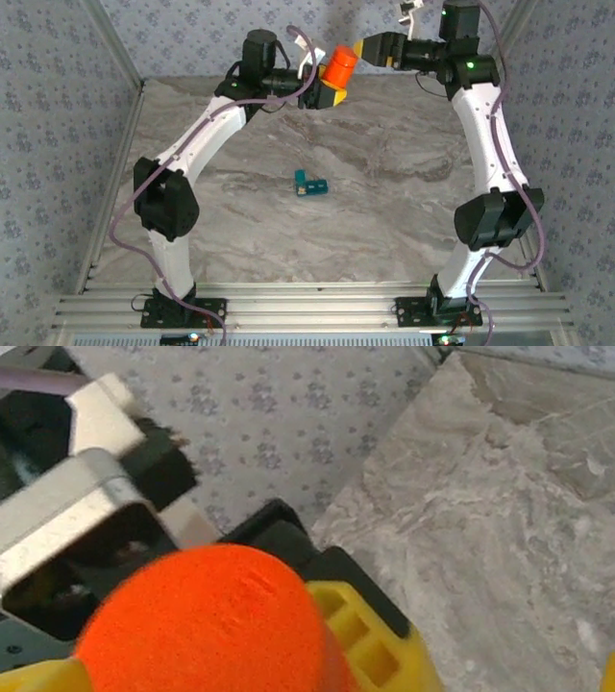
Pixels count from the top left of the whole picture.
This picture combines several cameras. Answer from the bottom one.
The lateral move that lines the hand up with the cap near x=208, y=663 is 2.5 cm left.
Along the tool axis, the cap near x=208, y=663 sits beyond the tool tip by 1.3 cm.
